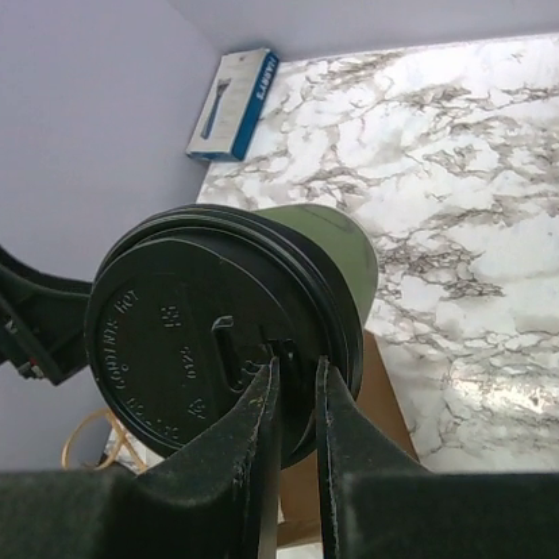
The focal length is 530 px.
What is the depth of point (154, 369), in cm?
16.0
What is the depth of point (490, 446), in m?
0.543
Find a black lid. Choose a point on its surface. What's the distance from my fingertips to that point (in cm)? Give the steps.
Where the fingertips would meet: pixel (301, 372), depth ≈ 14.9 cm
Black lid: pixel (207, 292), depth ≈ 14.2 cm
Ahead = object depth − fingertip depth = 14.2 − 14.9 = -0.7 cm
Right of the fingertips ≈ -2.5 cm
Down from the fingertips ≈ -2.2 cm
Distance = √(ahead² + right² + down²) = √((-0.7)² + (-2.5)² + (-2.2)²) = 3.4 cm
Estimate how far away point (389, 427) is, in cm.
55.8
